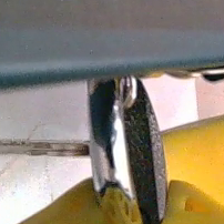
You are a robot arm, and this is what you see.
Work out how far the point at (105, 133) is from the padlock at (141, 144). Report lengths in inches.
0.3
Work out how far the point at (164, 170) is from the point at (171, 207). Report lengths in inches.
0.3
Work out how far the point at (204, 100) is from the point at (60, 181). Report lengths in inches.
18.2
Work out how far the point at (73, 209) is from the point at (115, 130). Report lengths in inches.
0.7
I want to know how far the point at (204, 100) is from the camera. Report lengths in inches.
25.3
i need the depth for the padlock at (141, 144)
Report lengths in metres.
0.081
